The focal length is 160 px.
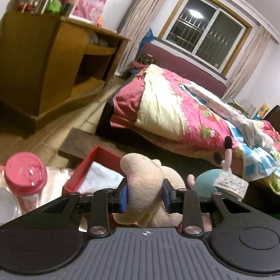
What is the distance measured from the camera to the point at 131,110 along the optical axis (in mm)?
583

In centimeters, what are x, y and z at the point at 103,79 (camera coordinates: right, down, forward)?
(-38.5, -62.6, 155.9)

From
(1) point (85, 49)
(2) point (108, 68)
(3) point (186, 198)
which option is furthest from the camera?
(2) point (108, 68)

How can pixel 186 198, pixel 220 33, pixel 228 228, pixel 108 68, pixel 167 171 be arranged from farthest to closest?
pixel 220 33 > pixel 108 68 > pixel 167 171 > pixel 186 198 > pixel 228 228

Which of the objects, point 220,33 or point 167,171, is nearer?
point 167,171

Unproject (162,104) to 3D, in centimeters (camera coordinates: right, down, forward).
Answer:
(8.4, -13.2, 58.9)

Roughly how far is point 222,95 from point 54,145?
288.5 cm

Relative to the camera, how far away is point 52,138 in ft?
2.674

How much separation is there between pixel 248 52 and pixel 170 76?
2376mm

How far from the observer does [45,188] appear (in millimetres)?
326

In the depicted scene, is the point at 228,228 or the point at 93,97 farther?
the point at 93,97

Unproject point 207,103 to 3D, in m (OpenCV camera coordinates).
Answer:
(0.404, -0.221, 0.890)

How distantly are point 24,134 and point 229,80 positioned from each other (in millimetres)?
3243

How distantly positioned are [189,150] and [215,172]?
0.438 meters

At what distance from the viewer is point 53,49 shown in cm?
53.4

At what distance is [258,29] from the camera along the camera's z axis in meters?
1.944

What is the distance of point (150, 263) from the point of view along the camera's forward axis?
4.2 cm

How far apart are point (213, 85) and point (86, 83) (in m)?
2.285

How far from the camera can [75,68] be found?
0.828 meters

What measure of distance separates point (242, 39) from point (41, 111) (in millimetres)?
3457

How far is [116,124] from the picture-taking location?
0.588 meters

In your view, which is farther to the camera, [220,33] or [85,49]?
[220,33]

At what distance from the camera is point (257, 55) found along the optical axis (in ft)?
7.268
